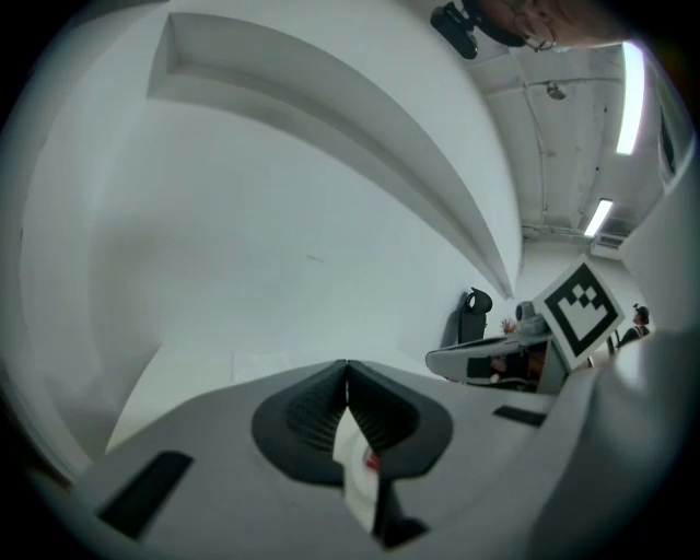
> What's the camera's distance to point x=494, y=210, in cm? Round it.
85 centimeters
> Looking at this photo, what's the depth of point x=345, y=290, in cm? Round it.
50 centimeters
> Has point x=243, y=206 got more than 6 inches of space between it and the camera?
Yes
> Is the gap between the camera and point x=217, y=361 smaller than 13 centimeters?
No
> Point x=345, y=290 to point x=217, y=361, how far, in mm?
386 millimeters
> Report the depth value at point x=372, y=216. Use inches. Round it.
20 inches
